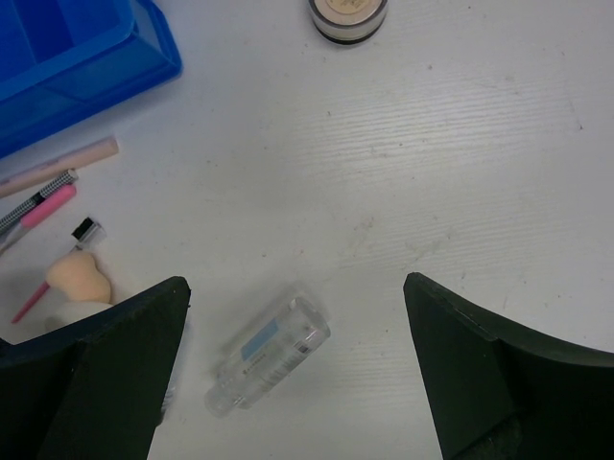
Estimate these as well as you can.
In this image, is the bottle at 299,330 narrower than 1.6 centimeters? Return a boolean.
false
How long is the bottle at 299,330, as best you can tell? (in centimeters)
11.9 centimeters
